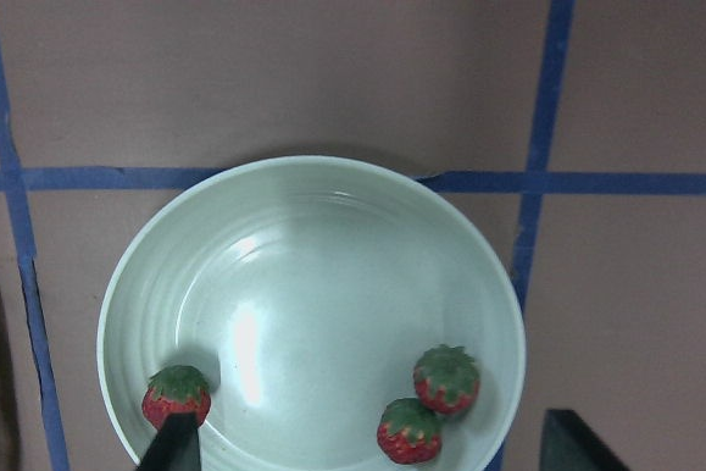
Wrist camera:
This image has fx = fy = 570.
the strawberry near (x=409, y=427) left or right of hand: right
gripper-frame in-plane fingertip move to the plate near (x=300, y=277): left by 2.7 centimetres and up by 2.2 centimetres
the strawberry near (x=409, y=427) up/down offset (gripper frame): down by 4.7 centimetres
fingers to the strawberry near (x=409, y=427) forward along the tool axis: 10.0 centimetres
